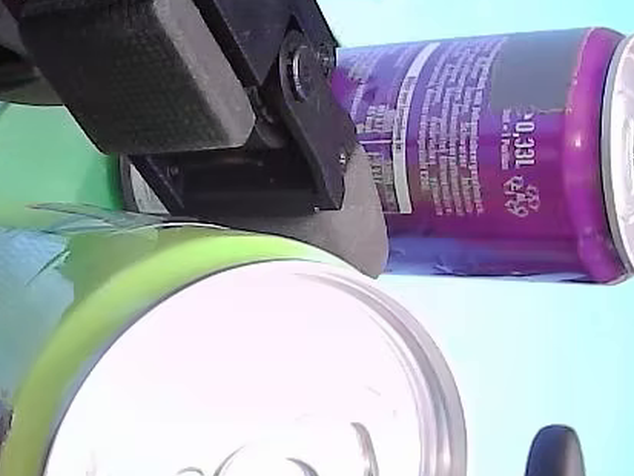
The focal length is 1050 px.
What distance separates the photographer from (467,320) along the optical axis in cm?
42.2

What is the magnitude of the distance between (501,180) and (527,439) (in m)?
0.30

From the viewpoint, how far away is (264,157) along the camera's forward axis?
0.14m

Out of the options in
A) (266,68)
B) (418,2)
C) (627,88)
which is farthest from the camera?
(418,2)

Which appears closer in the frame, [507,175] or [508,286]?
[507,175]

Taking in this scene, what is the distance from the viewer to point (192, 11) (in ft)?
0.35

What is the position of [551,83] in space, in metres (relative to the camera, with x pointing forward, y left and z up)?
(0.198, -0.047, 0.030)

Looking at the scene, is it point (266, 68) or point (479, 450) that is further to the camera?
point (479, 450)

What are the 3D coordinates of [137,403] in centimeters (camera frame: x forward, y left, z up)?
(11.1, 2.0, -1.8)

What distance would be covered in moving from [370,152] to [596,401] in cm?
36.6

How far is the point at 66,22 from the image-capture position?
0.10 m

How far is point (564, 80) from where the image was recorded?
0.644 feet

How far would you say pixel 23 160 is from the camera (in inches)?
8.55

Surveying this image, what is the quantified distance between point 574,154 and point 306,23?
8.1cm

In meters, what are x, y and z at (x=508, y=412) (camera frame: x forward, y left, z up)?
(0.457, -0.088, -0.079)

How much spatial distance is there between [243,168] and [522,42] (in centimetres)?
9.3

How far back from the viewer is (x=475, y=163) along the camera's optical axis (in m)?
0.20

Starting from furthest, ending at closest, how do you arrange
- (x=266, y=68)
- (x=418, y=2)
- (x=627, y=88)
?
(x=418, y=2) > (x=627, y=88) > (x=266, y=68)

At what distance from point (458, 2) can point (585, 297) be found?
0.607 ft

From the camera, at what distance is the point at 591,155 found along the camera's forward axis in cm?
19.2

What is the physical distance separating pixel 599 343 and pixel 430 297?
0.18m

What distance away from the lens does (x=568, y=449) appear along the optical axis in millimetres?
324

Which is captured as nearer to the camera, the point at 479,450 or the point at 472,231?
the point at 472,231
